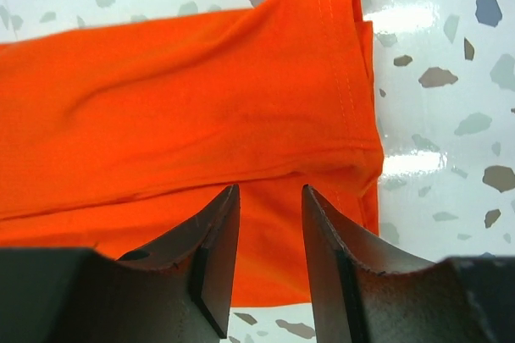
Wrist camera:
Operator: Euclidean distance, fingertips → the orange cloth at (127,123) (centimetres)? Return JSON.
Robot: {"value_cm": 12.6}
